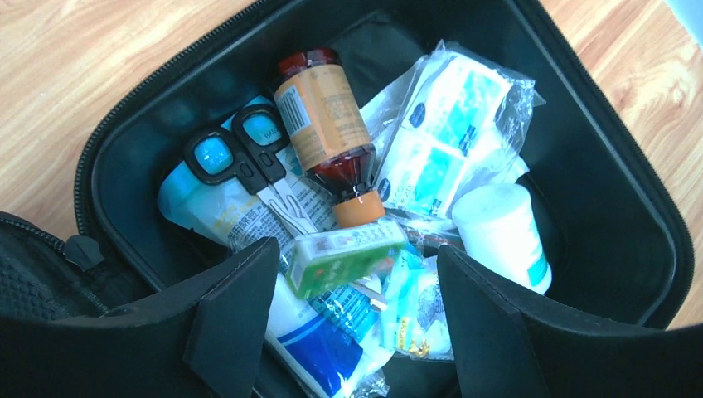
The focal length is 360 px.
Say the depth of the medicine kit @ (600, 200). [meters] 0.223 m from the camera.
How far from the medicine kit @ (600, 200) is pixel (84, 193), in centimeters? They're about 27.2 cm apart.
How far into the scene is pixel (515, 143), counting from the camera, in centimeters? Estimated at 22.5 cm.
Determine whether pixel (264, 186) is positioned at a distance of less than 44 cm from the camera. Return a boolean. True
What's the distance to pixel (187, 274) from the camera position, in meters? Pixel (187, 274) sits about 0.182 m away.
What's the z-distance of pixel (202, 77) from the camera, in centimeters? The camera is 15.2 cm from pixel (202, 77).
